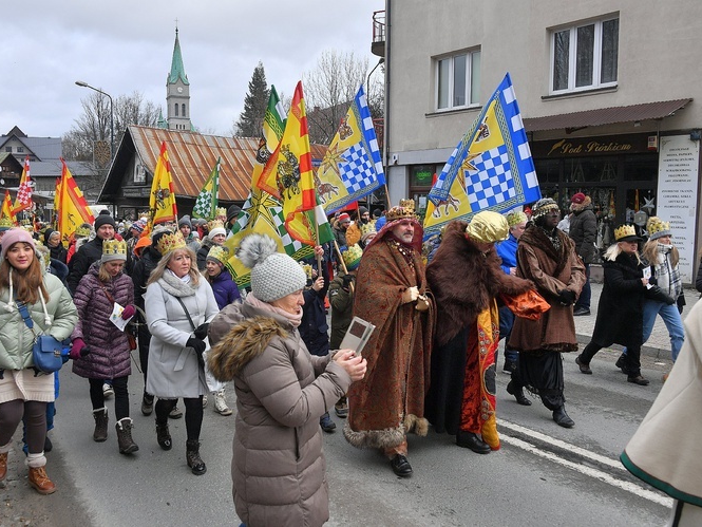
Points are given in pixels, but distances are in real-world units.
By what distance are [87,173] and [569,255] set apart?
6644cm

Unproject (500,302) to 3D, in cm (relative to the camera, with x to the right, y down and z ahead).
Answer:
(130, 34, 553)

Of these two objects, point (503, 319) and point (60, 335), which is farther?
point (503, 319)

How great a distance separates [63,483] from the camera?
15.6 feet

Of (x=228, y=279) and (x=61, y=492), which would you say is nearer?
(x=61, y=492)

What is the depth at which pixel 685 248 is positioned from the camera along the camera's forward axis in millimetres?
13553

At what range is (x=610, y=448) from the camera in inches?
204

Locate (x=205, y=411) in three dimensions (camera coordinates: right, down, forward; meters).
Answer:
(-1.49, 1.51, 6.49)

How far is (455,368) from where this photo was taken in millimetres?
5132

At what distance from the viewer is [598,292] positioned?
14.1 m

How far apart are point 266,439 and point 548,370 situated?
3709 millimetres

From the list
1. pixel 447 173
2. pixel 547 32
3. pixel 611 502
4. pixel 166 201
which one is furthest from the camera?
pixel 547 32

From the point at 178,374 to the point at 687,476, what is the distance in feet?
11.5

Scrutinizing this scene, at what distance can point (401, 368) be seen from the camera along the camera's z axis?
16.0ft

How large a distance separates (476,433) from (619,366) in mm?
3346

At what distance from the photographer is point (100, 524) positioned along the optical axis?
4.11 meters

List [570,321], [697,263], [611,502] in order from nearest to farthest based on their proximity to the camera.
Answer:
[611,502] → [570,321] → [697,263]

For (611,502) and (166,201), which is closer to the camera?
(611,502)

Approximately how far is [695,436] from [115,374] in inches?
168

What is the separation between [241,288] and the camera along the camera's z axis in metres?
6.60

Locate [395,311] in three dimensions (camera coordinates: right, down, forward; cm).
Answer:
(33, 36, 481)

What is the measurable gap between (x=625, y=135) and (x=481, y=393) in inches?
444

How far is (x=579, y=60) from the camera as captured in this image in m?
15.5
